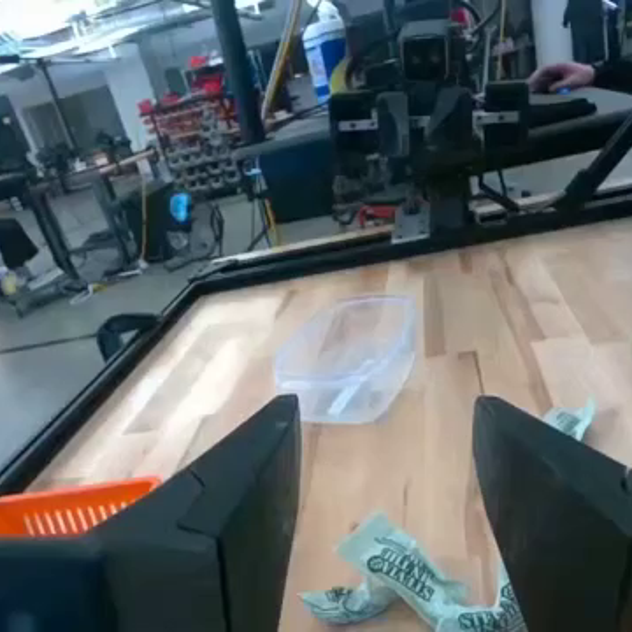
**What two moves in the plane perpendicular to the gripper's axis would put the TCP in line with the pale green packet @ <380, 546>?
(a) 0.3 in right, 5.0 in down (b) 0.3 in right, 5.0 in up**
a

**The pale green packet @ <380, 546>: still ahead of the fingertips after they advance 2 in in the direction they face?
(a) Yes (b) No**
a

